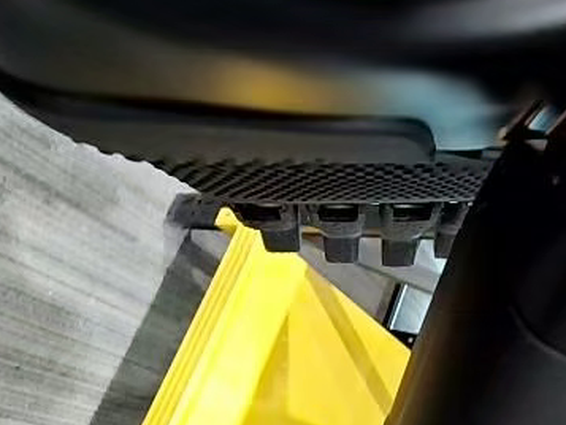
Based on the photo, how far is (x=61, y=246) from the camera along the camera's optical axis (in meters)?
0.631

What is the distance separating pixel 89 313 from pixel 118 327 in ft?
0.134

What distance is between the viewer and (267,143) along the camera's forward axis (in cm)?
6.9

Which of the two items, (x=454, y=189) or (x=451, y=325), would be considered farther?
(x=454, y=189)

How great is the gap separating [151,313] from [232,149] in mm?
674

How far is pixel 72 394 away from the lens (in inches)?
24.99

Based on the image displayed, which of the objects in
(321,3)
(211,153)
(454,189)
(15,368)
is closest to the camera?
(321,3)

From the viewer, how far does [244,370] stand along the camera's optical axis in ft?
1.795

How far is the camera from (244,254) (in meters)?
0.560

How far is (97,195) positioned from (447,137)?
646mm

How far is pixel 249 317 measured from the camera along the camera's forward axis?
1.807ft

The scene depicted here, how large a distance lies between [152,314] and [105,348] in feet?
0.245

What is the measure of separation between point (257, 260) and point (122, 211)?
0.716 feet

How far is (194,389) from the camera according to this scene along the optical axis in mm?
506

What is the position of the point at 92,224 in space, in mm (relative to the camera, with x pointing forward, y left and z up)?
(655, 231, -20)

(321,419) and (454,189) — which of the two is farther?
(321,419)

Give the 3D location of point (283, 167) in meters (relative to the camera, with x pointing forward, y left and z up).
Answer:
(0.088, 0.000, 0.008)

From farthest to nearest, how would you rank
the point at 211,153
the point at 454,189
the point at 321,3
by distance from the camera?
the point at 454,189 > the point at 211,153 > the point at 321,3

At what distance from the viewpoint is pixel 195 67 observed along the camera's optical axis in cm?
5.7

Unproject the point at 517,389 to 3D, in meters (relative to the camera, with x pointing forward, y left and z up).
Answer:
(0.049, -0.026, -0.020)

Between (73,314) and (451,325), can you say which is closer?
(451,325)

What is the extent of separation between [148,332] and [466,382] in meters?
0.698

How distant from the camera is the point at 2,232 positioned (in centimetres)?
59.5
